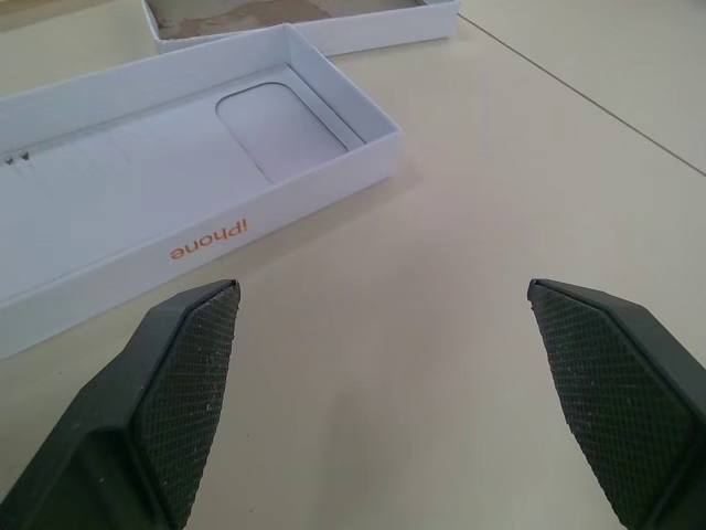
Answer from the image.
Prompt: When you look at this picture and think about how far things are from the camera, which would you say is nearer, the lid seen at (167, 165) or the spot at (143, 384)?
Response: the spot at (143, 384)

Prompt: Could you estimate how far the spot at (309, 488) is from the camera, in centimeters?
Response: approx. 12.2 cm

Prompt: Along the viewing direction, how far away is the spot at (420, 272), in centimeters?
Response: approx. 17.6 cm

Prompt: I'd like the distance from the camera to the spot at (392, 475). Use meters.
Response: approx. 0.129 m

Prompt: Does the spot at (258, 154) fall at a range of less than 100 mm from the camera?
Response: no

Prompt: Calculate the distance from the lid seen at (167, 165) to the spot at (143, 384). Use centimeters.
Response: approx. 16.5 cm

